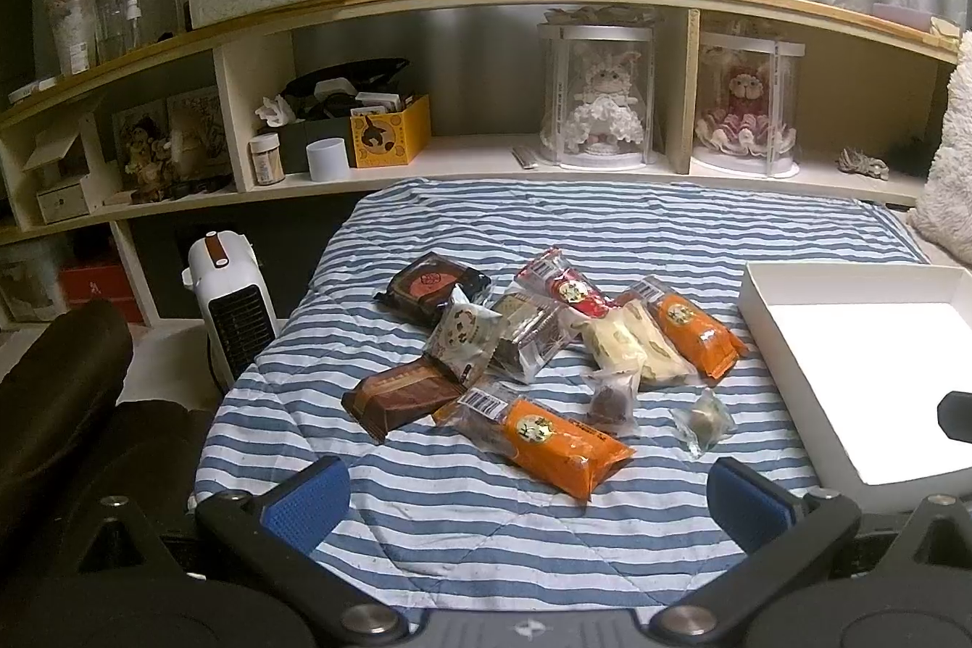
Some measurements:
the striped bedspread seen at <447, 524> camera range:
12.4 in
direct distance the orange packet seen at <572, 456>–the striped bedspread seen at <447, 524>:
3.5 in
the orange packet seen at <572, 456> vs the yellow box nearer:
the orange packet
the orange packet seen at <572, 456> width, estimated:
1.6 in
the orange packet seen at <572, 456> actual length:
4.4 in
